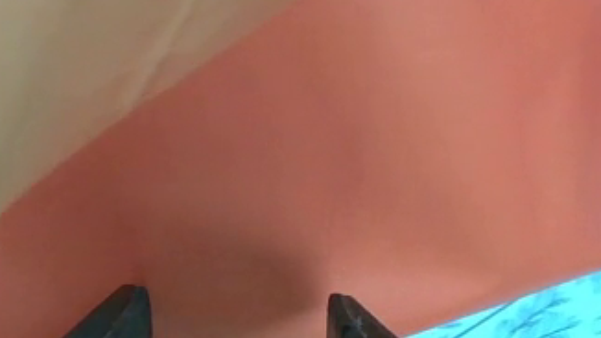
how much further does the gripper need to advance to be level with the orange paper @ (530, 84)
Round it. Roughly 7cm ahead of the tips.
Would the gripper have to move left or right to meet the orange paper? My answer: right.
